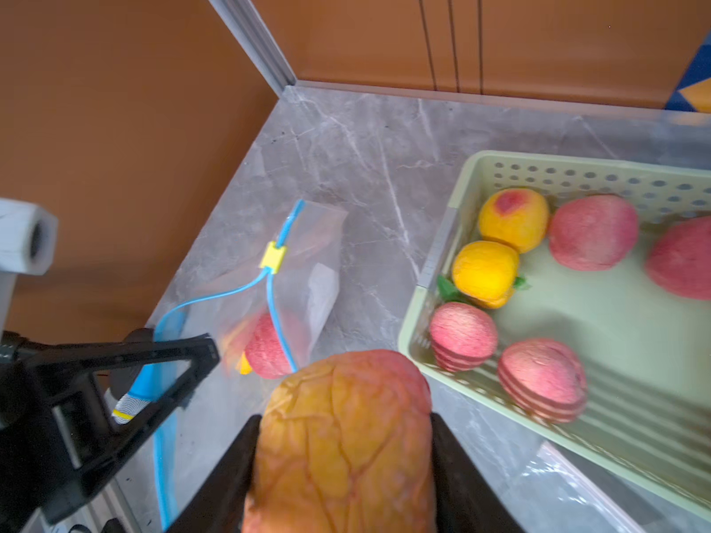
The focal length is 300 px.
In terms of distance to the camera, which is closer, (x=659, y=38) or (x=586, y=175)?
(x=586, y=175)

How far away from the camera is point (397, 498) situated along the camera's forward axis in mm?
69

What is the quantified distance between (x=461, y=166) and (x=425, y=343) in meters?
0.231

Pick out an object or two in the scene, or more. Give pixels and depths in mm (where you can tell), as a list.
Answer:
- yellow slider (272, 255)
- basket (620, 180): 262 mm

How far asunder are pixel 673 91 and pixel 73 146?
2.479ft

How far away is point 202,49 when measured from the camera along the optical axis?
50.5 centimetres

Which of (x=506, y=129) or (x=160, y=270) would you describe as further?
(x=160, y=270)

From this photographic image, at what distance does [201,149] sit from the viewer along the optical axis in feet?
1.835

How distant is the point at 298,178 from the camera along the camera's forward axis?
0.507 meters

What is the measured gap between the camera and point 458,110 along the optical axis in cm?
42.9

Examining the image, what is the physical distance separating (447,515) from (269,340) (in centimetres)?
24.1

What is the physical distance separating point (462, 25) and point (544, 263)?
0.291 metres

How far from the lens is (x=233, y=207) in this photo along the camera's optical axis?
1.809ft

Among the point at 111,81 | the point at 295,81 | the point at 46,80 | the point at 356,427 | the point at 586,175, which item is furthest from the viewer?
the point at 295,81

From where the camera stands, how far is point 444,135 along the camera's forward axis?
0.424m

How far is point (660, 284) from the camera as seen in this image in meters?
0.263

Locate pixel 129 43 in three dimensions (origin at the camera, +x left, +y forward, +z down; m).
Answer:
(0.336, 0.426, -0.309)

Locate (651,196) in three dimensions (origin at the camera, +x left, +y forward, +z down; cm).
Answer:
(-25.2, 26.2, -5.5)
